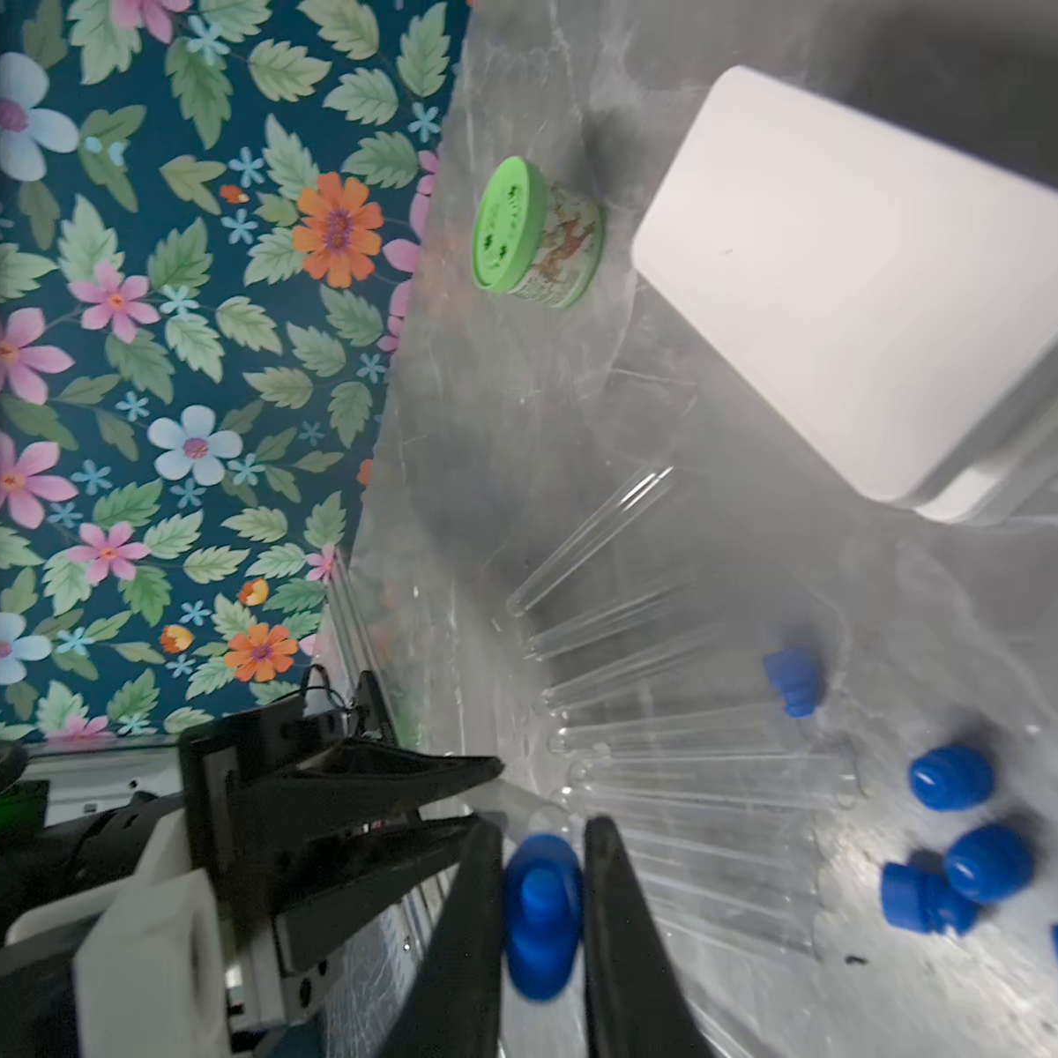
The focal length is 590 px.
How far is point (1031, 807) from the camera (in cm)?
15.3
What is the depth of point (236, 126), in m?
0.560
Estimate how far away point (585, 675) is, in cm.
31.1
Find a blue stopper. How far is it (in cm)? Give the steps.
Position in the image: (949, 773)
Opposite edges: (912, 788), (991, 768)
Apparent span = √((991 - 912)² + (788 - 768)²) = 81 px
Real span ≈ 2.1 cm
Distance from the camera = focal length · real span / apparent span = 590 · 2.1 / 81 = 15.3 cm
